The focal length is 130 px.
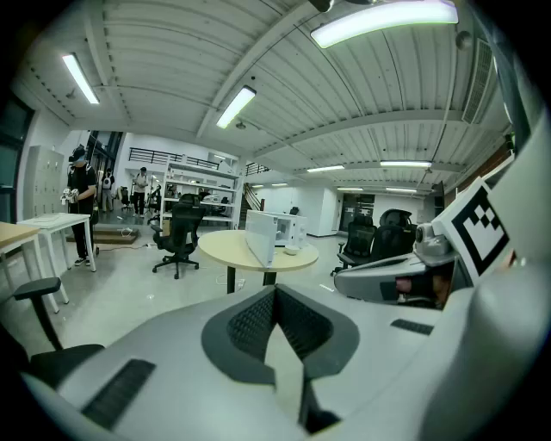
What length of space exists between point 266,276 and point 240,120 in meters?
2.865

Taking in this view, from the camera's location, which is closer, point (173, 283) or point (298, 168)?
point (173, 283)

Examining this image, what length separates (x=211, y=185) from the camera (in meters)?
3.090

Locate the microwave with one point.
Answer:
[280,230]

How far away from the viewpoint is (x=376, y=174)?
3914 millimetres

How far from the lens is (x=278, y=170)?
491.1 centimetres

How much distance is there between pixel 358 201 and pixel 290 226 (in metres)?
5.696

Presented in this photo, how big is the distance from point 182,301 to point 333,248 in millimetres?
4347

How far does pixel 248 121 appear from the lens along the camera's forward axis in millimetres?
2267

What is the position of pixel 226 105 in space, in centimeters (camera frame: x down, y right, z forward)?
(-195.8, -81.5, 171.2)

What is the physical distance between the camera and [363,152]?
2.934 metres

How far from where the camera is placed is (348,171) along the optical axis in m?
4.331

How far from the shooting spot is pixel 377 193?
15.509ft

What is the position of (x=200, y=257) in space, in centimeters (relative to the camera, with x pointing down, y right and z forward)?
(68.5, -135.4, 212.7)

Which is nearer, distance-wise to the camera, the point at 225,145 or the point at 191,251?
the point at 191,251

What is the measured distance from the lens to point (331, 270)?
2.503m

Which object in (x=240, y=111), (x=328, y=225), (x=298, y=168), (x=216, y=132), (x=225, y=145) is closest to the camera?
(x=240, y=111)

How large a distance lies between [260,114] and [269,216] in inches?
102.37

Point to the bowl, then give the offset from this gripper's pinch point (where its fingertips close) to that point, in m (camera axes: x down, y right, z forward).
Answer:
[291, 251], offset (0.154, 0.104, 0.746)
